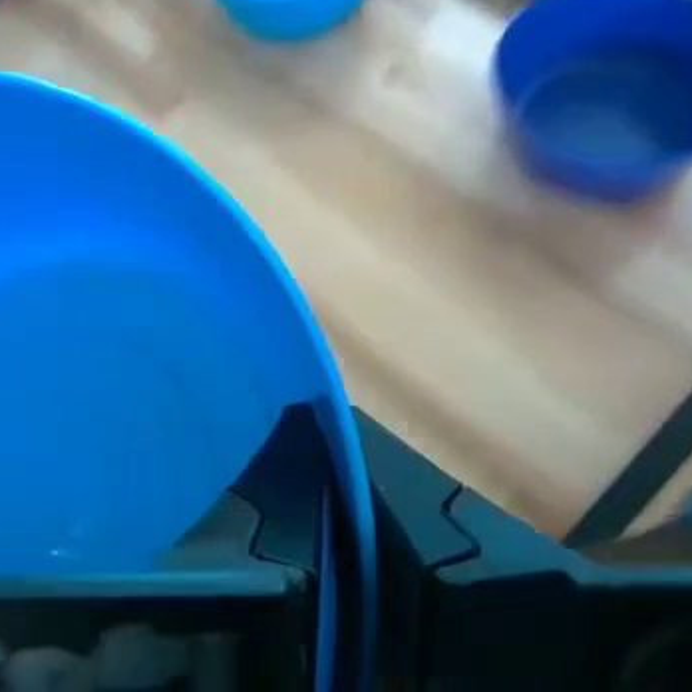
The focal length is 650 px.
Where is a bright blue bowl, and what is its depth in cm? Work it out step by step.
Location: (287, 8)
Endpoints: (223, 8), (356, 8)
Apparent size = 356 - 223 = 133 px
True size: about 8.3 cm
Depth = focal length * true size / apparent size = 650 * 8.3 / 133 = 40.6 cm
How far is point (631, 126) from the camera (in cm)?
33.8
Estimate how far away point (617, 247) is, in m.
0.315
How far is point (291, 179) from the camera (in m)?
0.369
